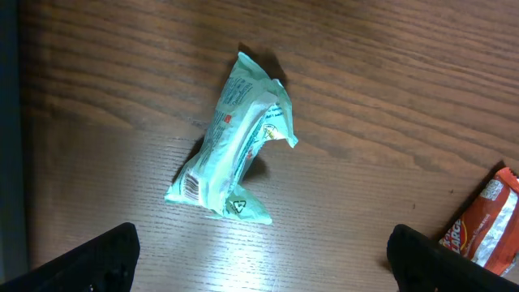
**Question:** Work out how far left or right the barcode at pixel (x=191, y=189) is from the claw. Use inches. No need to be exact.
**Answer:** 2 inches to the left, roughly.

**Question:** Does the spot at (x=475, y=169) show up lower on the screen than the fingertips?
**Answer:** No.

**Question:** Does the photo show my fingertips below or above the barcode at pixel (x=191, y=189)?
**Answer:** The fingertips appear below the barcode at pixel (x=191, y=189) in the photo.

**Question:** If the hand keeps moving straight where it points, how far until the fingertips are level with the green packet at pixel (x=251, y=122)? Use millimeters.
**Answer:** I'd say 87 millimeters.

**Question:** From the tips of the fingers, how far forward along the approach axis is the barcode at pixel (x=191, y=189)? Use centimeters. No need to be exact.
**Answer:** About 8 centimeters.

